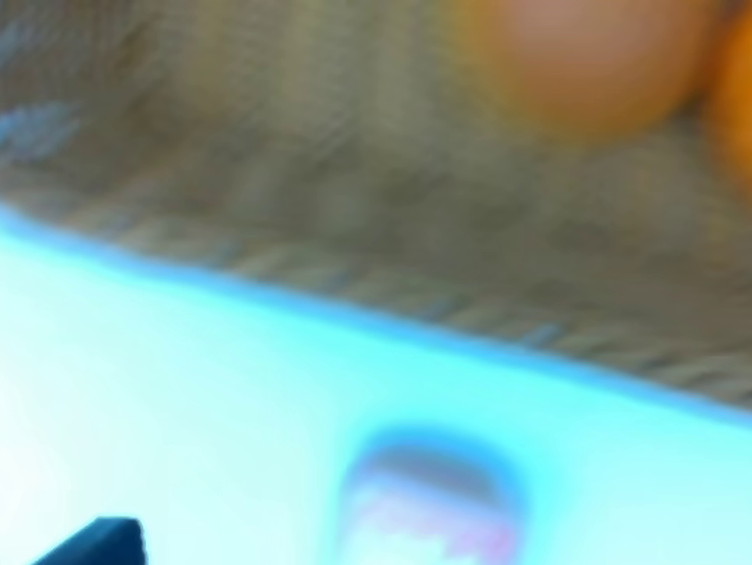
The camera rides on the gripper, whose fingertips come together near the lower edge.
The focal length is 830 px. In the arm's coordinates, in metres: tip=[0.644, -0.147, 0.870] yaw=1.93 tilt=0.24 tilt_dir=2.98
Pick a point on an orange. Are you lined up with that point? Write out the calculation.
Orange: at (584, 70)
Spot straight below the gripper: (388, 349)
Offset right in the image ~ 0.050 m
Offset up in the image ~ 0.080 m
Image right, in the arm's axes = (cos(yaw), sin(yaw)) = (cos(1.93), sin(1.93)) = (-0.352, 0.936)
Image up, in the arm's axes = (-sin(yaw), cos(yaw)) = (-0.936, -0.352)
Move = offset right * image right + offset up * image up = 0.050 * (-0.352, 0.936) + 0.080 * (-0.936, -0.352) = (-0.092, 0.019) m
Goal = tip + move = (0.644, -0.147) + (-0.092, 0.019) = (0.552, -0.128) m
Length of the move = sqrt((-0.092)**2 + 0.019**2) = 0.094 m
Lined up (within 0.02 m)? 0.094 >= 0.02, so no
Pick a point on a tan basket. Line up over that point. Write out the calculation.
Tan basket: at (300, 145)
Spot straight below the gripper: (388, 349)
Offset right in the image ~ -0.025 m
Offset up in the image ~ 0.063 m
Image right, in the arm's axes = (cos(yaw), sin(yaw)) = (cos(1.93), sin(1.93)) = (-0.352, 0.936)
Image up, in the arm's axes = (-sin(yaw), cos(yaw)) = (-0.936, -0.352)
Move = offset right * image right + offset up * image up = -0.025 * (-0.352, 0.936) + 0.063 * (-0.936, -0.352) = (-0.050, -0.046) m
Goal = tip + move = (0.644, -0.147) + (-0.050, -0.046) = (0.594, -0.193) m
Length of the move = sqrt((-0.050)**2 + (-0.046)**2) = 0.068 m
Lined up before moving (within 0.02 m)? 0.068 >= 0.02, so no
